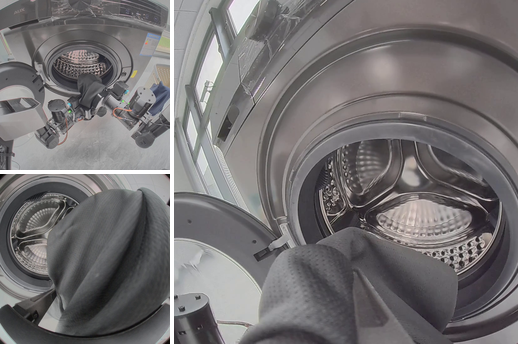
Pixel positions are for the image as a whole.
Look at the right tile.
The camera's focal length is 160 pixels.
Which one is more distant from the lens: the spot at (474, 238) or the round machine door at (197, 239)? Tell me briefly. The spot at (474, 238), it's more distant.
The spot at (399, 198): less than 11 inches from camera? Answer yes or no. No.
Can you tell if the spot at (399, 38) is more than 9 inches away from the camera? Answer yes or no. No.
Compare the depth of the spot at (433, 61) and the spot at (337, 134). Which is farther? Tell me briefly. The spot at (337, 134) is farther.
Tell me the distance between the round machine door at (197, 239) and the spot at (399, 38). Answer in inches. Tell me briefly. It comes to 15.6 inches.
Please report the distance between the lens and the spot at (245, 142). Answer in inches. Tell me briefly. The depth is 9.7 inches.
